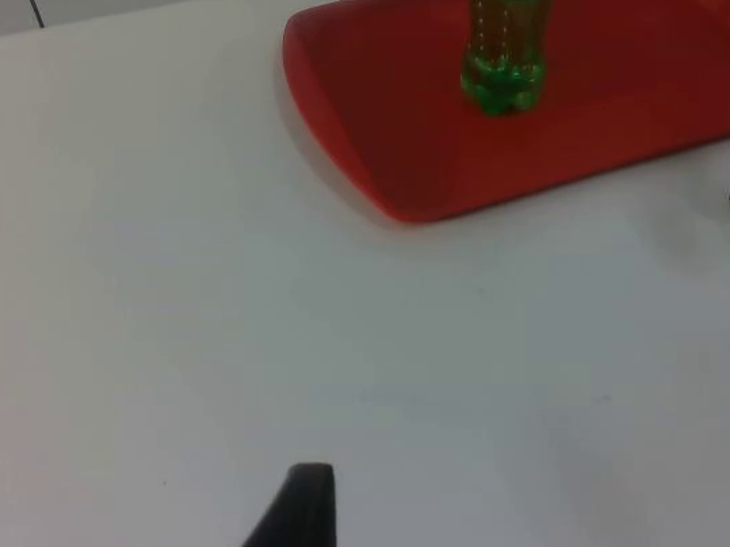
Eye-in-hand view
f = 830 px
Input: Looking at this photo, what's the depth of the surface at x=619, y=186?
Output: 56.1 cm
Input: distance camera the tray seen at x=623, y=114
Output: 60.3 cm
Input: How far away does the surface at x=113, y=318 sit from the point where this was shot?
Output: 50.2 cm
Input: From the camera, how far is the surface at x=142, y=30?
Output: 70.0 cm
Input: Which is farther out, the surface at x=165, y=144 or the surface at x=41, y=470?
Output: The surface at x=165, y=144
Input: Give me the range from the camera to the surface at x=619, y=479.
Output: 42.4 cm
